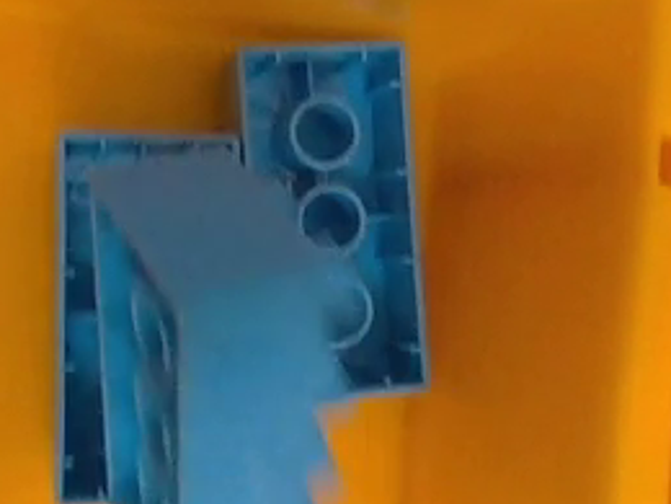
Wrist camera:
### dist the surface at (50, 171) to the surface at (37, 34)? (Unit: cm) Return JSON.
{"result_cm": 2.6}

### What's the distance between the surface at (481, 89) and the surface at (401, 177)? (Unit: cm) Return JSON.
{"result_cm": 2.3}

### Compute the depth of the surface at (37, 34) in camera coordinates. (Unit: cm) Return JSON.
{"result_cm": 18.4}

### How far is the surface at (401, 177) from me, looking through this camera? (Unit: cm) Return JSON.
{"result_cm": 18.0}

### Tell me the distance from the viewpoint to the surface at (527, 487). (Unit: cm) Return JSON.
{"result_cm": 15.8}

